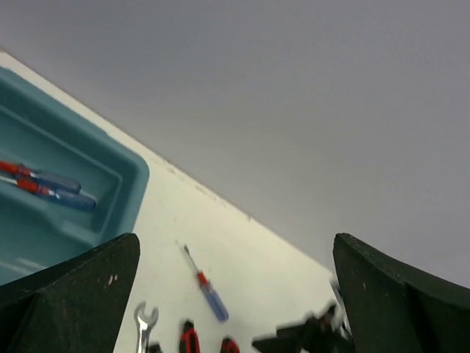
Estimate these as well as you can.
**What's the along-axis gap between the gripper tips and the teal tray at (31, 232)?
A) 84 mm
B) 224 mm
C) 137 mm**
C

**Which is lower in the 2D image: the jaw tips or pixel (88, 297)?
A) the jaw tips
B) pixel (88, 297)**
B

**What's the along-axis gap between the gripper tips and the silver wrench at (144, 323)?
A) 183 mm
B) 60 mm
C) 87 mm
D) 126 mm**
C

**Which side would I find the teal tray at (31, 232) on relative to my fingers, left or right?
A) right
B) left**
B

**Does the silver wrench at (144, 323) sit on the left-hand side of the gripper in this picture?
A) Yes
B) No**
A

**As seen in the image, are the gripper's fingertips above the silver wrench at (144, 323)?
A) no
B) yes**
B

